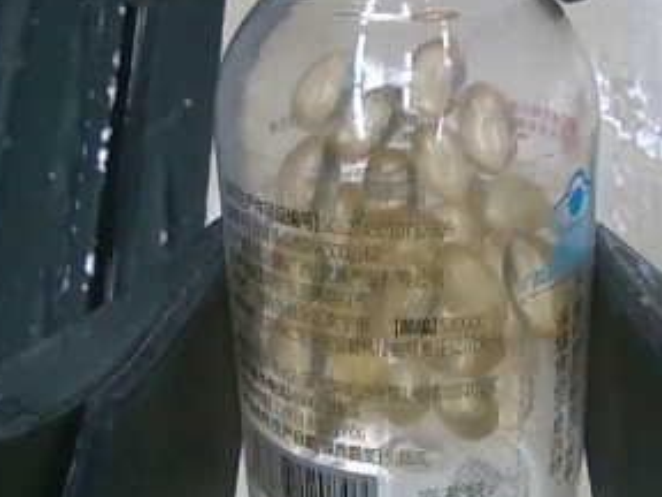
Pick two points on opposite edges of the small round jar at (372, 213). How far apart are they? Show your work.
Real span ≈ 4.6 cm
Endpoints: (224, 213), (594, 213)
Span in pixels = 594 - 224 = 370 px
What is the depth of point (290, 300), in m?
0.105
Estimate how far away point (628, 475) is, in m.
0.107
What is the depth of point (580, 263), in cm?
11.4
